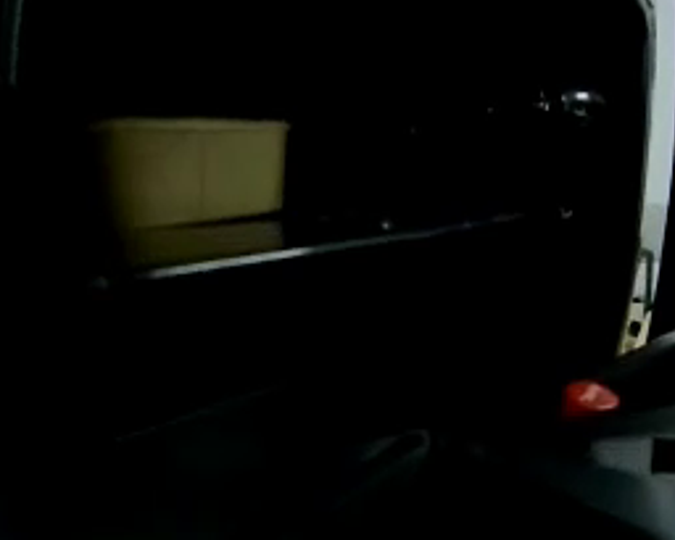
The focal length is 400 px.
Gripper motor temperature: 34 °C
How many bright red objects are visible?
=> There is one bright red object.
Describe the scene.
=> The photo is very dark, with a yellowish-tan box-like container sitting on a dark, glossy surface at the left. A small red object shows at the lower right, near some grey parts, and a pale vertical strip runs along the right edge.
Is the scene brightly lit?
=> No, it's very dark.
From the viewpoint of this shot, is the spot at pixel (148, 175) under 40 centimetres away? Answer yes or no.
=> Yes.
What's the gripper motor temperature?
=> The gripper motor temperature is 34 °C.
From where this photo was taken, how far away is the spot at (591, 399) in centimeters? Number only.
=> 15.8
